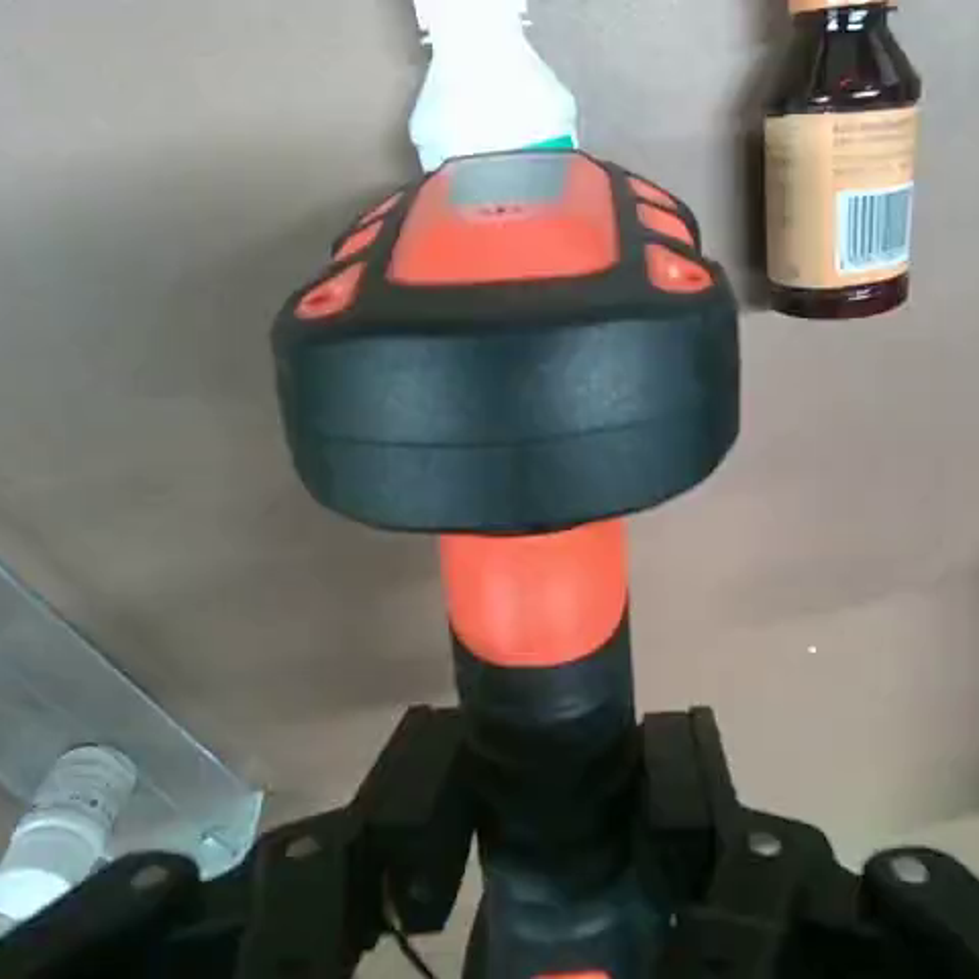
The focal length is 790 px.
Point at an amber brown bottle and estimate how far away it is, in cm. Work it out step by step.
Position in the image: (839, 172)
Opposite edges: (763, 160), (914, 160)
Apparent size = 914 − 763 = 151 px
Physical size ≈ 4.2 cm
Distance = focal length × physical size ÷ apparent size = 790 × 4.2 ÷ 151 = 22.0 cm
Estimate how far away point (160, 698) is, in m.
0.312
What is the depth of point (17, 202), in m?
0.224
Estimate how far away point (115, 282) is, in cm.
23.8
